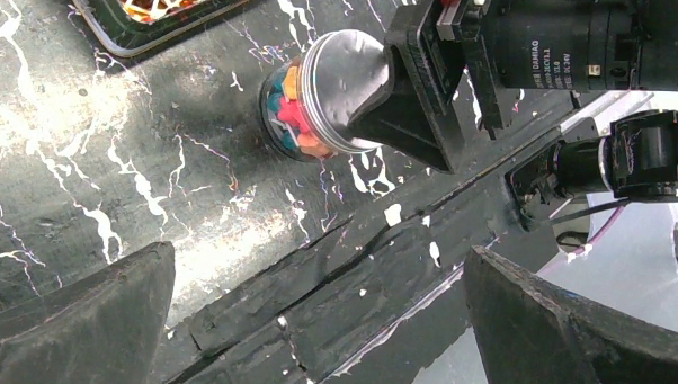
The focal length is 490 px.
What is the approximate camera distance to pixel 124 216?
299mm

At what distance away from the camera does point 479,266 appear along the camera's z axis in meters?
0.14

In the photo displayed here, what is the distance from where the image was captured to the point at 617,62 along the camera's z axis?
0.680ft

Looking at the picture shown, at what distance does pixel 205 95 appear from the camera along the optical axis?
33.7cm

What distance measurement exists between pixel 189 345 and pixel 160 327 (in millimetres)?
199

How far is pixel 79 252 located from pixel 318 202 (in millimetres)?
174

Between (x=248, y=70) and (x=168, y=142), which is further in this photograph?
(x=248, y=70)

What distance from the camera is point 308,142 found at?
340 millimetres

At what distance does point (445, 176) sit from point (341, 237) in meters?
0.14

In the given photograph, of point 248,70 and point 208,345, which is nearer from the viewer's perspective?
point 208,345

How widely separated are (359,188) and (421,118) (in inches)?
5.97

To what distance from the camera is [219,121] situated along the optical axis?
341 mm

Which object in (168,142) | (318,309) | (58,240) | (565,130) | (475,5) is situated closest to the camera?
(475,5)

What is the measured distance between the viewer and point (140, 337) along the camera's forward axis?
12.1 centimetres

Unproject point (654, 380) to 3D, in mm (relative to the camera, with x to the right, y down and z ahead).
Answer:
(42, 25, 65)

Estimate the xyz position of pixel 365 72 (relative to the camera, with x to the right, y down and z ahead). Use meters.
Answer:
(0.018, -0.082, 0.335)

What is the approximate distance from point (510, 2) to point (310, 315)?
0.26 meters

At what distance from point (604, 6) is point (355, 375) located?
30.7 cm

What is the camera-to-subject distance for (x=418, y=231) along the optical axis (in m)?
0.45

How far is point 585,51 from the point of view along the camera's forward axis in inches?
8.30

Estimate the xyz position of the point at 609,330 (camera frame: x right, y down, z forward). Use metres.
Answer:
(0.046, 0.023, 0.082)

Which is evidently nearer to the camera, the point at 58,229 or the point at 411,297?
the point at 58,229

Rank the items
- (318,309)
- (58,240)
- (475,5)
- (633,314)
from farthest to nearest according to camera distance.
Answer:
(633,314) → (318,309) → (58,240) → (475,5)
